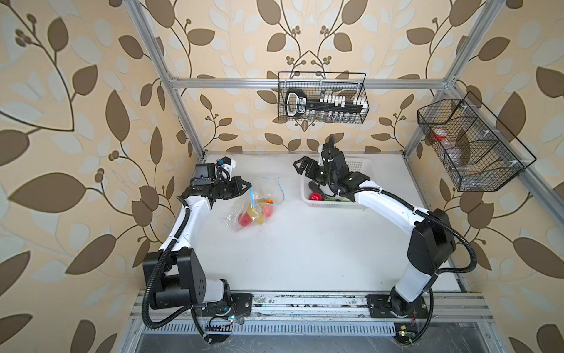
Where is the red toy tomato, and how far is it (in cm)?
(315, 196), 96.6 cm
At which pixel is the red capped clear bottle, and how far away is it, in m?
(439, 135), 0.821 m
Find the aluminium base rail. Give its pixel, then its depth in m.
(462, 313), 0.742 m
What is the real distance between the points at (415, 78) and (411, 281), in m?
0.806
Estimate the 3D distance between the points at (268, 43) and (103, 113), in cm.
60.1
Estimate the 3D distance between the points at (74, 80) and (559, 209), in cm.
125.1
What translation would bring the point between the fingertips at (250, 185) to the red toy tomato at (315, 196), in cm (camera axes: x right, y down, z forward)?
26.7, 5.7, 12.9
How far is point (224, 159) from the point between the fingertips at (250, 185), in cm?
14.0
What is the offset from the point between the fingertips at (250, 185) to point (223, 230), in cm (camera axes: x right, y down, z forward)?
-12.6, 19.3, 7.6
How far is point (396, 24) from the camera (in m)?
0.778
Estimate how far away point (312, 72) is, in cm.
91.5
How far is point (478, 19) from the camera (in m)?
0.764
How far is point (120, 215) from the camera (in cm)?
69.5
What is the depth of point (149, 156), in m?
0.836
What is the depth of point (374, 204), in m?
0.566
